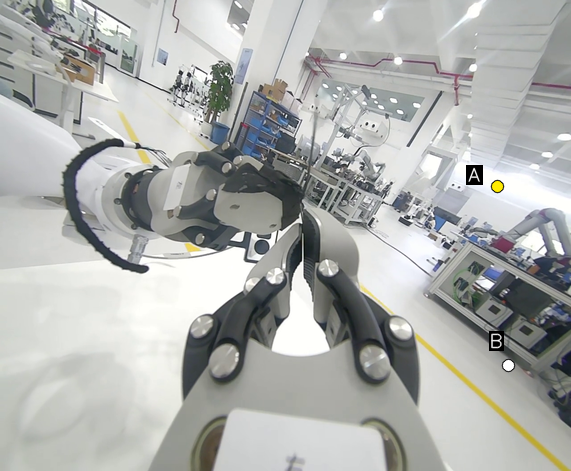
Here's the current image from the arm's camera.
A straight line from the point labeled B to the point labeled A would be 4.95 m long.
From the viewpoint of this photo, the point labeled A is 5.24 m away.
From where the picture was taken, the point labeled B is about 2.10 m away.
